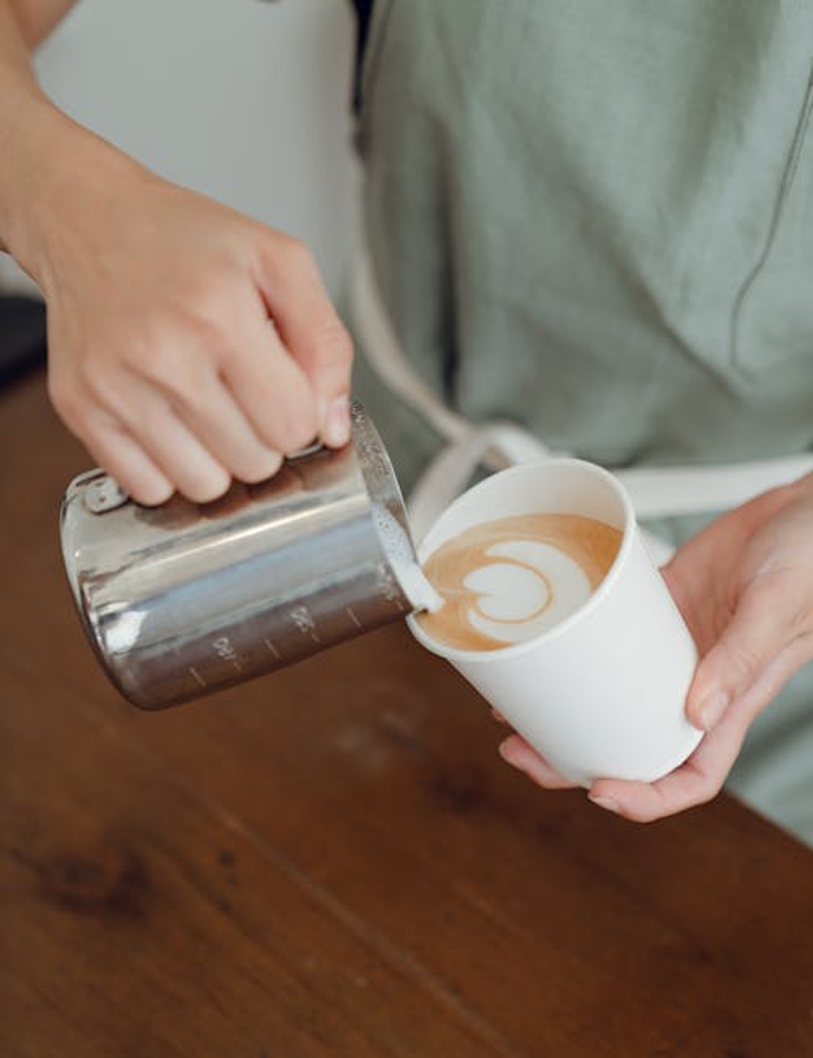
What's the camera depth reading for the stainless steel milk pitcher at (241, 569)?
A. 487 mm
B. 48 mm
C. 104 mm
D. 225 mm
A.
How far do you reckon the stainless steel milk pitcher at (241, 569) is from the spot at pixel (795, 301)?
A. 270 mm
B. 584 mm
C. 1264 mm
A.
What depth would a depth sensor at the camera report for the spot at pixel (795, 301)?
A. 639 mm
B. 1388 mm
A.
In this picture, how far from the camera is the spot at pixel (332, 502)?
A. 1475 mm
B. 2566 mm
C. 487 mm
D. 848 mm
C.
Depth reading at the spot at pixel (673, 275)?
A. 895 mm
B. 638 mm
B.
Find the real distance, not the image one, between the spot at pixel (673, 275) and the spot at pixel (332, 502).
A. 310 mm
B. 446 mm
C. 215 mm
C.
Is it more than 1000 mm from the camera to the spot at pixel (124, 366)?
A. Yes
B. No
B.
